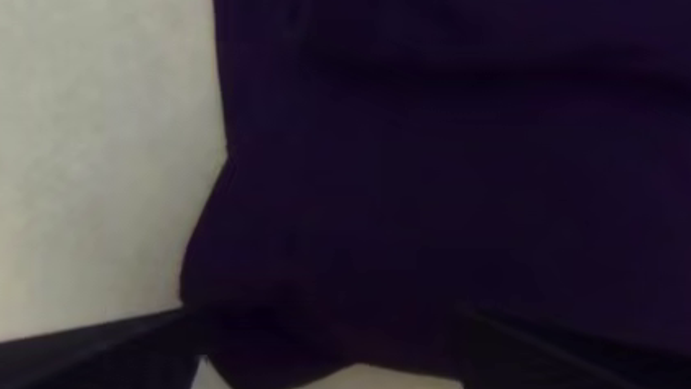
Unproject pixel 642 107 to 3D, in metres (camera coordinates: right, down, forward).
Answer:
(0.086, -0.025, 0.145)

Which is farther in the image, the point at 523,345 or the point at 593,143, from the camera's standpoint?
the point at 593,143

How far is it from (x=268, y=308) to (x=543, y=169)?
0.08m

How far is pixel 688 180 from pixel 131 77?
16.2 centimetres

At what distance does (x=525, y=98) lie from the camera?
5.63 inches

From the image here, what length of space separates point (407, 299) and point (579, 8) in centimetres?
9.1

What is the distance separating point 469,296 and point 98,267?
98 millimetres

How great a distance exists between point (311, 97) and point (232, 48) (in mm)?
25

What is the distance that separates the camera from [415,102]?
0.14 m

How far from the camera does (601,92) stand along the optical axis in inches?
5.67

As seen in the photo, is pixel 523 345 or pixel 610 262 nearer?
pixel 523 345

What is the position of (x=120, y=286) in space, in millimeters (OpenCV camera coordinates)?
(-60, 25, 142)

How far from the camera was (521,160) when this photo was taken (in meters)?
0.14

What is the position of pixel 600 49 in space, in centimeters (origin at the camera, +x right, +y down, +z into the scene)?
(7.0, -3.9, 14.0)

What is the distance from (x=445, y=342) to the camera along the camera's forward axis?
13.8 centimetres

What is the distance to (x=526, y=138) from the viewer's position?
14.3 cm

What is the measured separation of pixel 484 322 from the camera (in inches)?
3.88

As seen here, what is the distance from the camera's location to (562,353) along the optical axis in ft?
0.24

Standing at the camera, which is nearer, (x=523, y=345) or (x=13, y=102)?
(x=523, y=345)

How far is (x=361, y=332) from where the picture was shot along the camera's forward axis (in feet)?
0.45

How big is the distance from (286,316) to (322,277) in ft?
0.04
